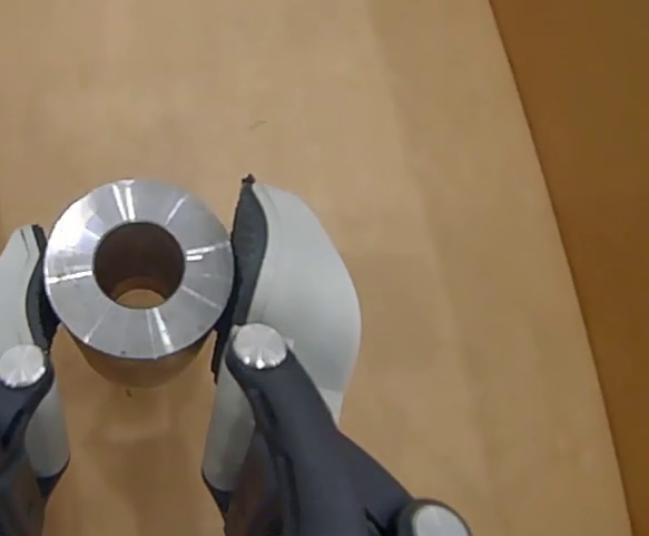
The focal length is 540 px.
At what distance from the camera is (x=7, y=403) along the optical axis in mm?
73

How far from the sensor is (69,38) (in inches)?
6.25

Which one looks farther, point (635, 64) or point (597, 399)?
point (597, 399)

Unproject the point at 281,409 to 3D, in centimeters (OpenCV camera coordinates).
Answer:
(-0.7, 2.1, 8.2)

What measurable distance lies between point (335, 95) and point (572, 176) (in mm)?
79

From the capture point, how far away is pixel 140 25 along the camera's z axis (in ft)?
0.544

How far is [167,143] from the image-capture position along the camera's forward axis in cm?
16.7

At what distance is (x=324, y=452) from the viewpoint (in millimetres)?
78

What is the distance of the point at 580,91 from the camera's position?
0.181 m

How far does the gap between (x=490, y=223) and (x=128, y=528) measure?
0.151 metres

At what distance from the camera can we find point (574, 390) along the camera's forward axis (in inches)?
7.87

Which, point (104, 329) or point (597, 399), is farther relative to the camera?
point (597, 399)

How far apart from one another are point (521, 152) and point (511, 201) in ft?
0.057

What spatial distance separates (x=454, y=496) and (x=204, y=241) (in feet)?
0.412

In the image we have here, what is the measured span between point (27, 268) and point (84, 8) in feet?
0.365

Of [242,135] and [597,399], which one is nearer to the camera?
[242,135]

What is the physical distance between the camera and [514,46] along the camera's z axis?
197 millimetres

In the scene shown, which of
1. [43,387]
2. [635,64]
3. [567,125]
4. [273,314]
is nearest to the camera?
[43,387]

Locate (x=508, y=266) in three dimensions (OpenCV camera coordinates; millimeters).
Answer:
(58, -1, 196)

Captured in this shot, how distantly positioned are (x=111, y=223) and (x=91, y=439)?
0.277 feet

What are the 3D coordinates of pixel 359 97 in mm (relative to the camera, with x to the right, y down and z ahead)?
(11, -58, 186)

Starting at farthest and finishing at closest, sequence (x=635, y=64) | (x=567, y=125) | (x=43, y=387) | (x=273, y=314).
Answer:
(x=567, y=125) > (x=635, y=64) > (x=273, y=314) > (x=43, y=387)

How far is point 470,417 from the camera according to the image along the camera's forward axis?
19.0 cm
